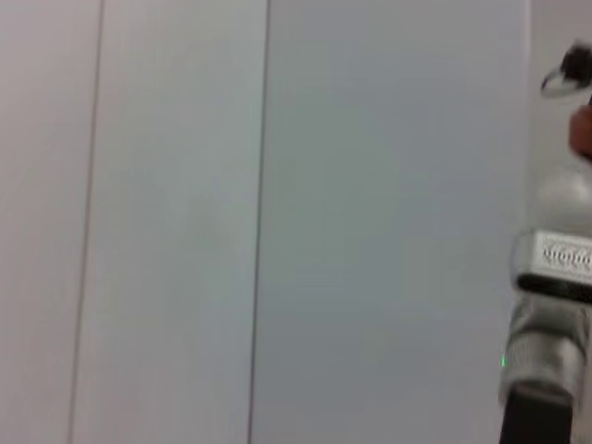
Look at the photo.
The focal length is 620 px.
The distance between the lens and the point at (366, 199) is 0.938 m.
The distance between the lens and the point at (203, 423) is 0.807 m.
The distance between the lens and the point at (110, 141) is 0.628 m.
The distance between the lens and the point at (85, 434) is 0.589 m.
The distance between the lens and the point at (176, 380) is 0.744 m.
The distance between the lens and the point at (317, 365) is 0.928 m.
